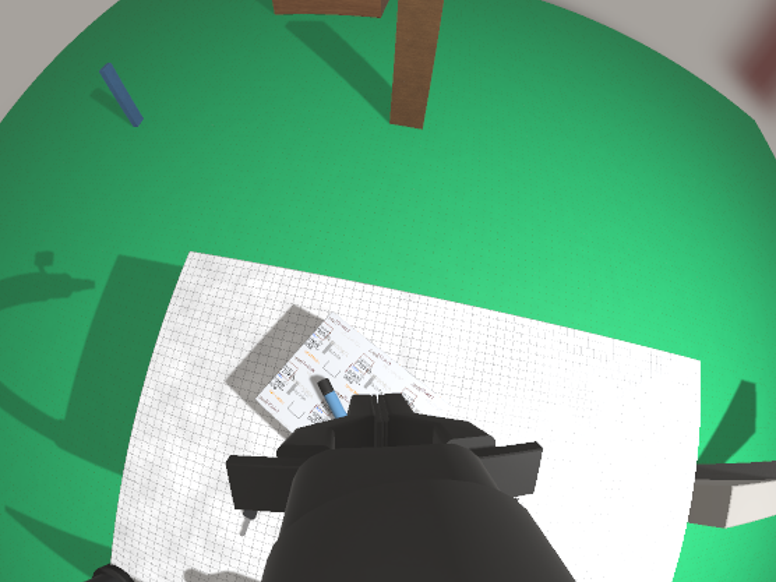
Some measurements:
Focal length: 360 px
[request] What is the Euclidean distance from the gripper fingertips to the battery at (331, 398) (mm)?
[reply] 251 mm.
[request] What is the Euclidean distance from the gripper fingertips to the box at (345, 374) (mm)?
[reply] 268 mm.
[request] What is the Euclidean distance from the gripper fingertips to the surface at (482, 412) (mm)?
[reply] 363 mm.
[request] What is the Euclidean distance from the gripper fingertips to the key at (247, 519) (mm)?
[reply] 388 mm.
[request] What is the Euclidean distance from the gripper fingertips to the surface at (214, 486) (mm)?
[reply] 401 mm.
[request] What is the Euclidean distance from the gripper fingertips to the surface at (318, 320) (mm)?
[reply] 363 mm.
